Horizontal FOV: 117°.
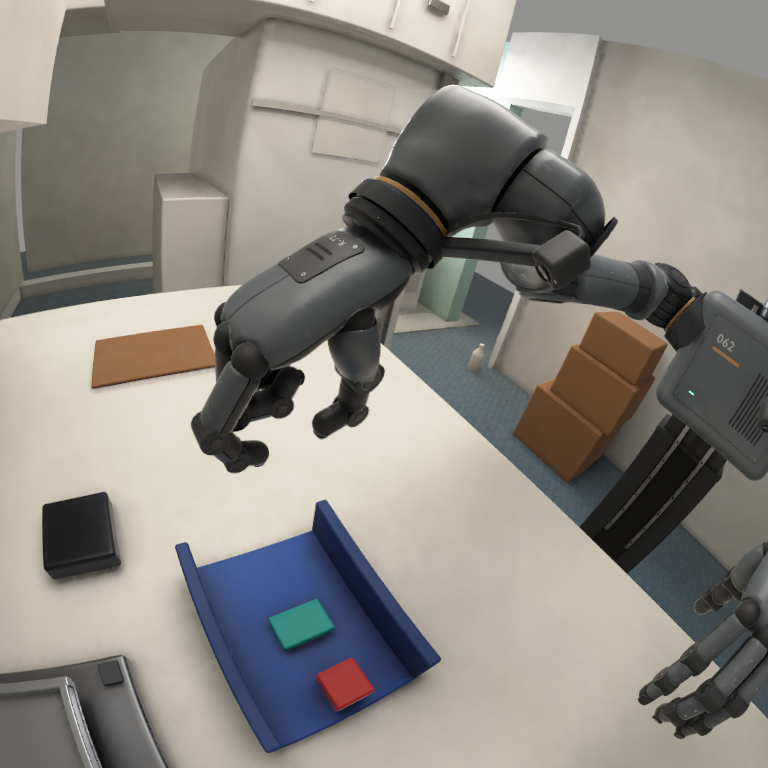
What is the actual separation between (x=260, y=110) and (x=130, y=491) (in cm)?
123.7

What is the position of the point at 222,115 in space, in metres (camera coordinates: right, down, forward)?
(-0.715, -1.188, 1.260)

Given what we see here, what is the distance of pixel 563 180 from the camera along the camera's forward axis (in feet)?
0.531

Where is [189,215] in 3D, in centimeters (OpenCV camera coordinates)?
(-71.1, -61.6, 115.3)

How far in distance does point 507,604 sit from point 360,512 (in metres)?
0.234

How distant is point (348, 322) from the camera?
18.5 centimetres

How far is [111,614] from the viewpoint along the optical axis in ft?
0.909

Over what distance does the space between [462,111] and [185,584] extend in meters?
0.492

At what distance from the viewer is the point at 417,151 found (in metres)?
0.173

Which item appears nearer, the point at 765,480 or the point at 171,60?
the point at 765,480

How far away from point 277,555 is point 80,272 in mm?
3692

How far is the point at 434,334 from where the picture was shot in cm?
318.1

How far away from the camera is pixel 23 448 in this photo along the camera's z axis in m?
0.391

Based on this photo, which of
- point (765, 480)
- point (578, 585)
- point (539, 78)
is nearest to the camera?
point (578, 585)

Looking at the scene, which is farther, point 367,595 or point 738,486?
point 738,486

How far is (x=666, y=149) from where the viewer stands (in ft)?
4.806

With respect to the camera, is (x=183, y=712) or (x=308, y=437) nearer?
(x=183, y=712)

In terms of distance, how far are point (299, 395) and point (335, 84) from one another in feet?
3.890

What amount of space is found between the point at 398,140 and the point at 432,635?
18.25 inches

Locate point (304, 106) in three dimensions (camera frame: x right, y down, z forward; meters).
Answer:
(-0.286, -0.997, 1.075)

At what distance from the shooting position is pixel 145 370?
61.2cm

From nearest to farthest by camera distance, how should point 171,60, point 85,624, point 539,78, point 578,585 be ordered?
1. point 85,624
2. point 578,585
3. point 539,78
4. point 171,60

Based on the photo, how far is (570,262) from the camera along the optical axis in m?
0.156
